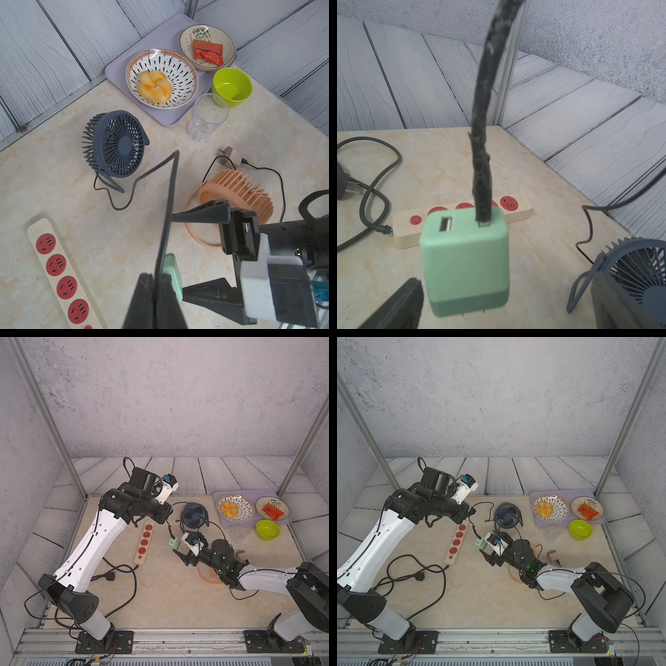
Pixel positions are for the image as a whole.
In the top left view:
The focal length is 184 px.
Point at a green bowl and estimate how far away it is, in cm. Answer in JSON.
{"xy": [231, 85], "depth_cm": 54.5}
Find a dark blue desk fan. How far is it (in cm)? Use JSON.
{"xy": [118, 144], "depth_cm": 36.7}
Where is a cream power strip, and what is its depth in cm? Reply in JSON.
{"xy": [61, 273], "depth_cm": 35.2}
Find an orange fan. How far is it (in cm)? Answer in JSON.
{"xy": [237, 190], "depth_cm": 32.0}
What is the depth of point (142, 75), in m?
0.495
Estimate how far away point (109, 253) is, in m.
0.395
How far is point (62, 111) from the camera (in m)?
0.494
